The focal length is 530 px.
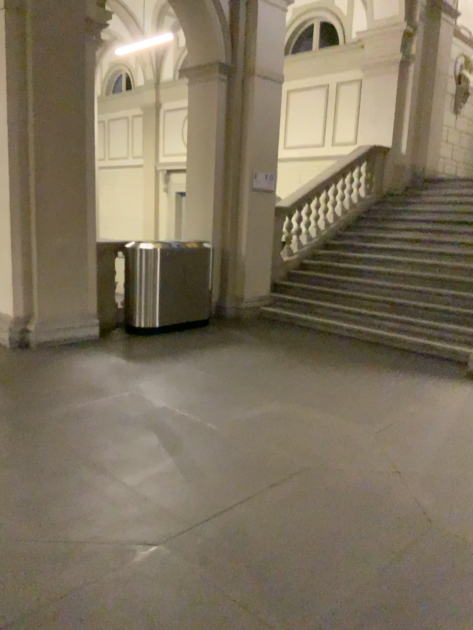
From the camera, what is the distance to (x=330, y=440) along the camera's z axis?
10.8ft

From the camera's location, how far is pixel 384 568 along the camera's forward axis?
211 centimetres

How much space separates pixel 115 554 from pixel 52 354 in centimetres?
306

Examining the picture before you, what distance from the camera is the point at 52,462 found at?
2842mm

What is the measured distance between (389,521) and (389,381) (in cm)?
217

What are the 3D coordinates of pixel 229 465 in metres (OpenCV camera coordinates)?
(-0.04, 0.87, 2.92)

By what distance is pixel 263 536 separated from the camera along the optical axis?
89.4 inches

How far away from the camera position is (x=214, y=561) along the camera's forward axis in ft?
6.90

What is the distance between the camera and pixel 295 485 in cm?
273

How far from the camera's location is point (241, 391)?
13.5 feet

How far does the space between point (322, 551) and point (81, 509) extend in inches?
43.3

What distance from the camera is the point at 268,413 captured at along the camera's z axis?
3.70 meters

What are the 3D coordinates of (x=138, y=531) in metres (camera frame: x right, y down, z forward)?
(-0.42, 0.97, 2.27)

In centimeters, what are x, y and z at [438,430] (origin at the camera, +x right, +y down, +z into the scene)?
(135, 82, 350)

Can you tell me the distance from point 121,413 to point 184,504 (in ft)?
3.97

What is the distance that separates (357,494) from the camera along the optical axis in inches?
105

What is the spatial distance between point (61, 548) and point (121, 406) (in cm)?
159
